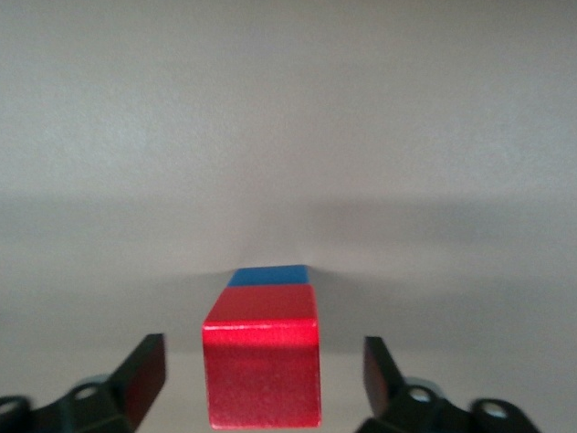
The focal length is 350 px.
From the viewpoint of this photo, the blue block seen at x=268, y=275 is 22.0 cm away.
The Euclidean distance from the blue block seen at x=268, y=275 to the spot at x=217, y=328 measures 7.2 cm.
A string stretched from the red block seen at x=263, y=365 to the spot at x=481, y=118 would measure 20.1 cm.
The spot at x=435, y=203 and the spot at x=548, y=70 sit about 10.9 cm from each other.
